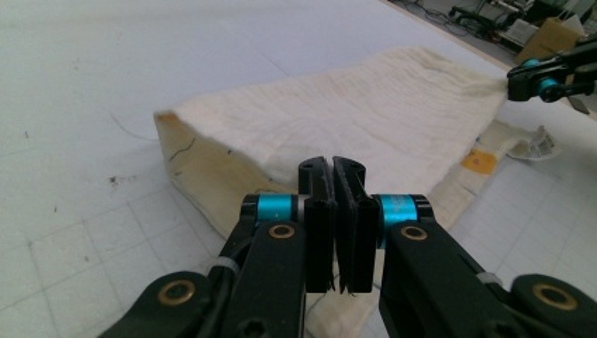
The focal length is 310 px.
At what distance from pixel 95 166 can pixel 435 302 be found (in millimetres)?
175

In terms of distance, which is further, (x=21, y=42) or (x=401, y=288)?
(x=21, y=42)

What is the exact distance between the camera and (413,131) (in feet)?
0.76

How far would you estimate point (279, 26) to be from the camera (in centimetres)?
35.0

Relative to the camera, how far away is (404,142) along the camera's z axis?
8.56 inches

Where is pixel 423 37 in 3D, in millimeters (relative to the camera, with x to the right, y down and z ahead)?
(181, -192, 443)

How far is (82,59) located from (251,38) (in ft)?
0.49

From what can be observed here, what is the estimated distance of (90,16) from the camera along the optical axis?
0.27 m

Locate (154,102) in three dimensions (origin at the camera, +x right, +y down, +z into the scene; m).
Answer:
(-0.099, -0.046, 0.209)

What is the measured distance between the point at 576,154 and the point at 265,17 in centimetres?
36.1

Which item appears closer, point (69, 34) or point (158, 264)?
point (158, 264)

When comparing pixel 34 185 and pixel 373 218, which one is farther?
pixel 34 185

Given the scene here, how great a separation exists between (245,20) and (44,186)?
26.6 cm

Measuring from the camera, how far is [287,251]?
0.207ft

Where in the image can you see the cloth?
[352,114]

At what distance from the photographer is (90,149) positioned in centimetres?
17.0

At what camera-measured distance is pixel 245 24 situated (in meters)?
0.33

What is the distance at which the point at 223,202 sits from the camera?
0.15 m
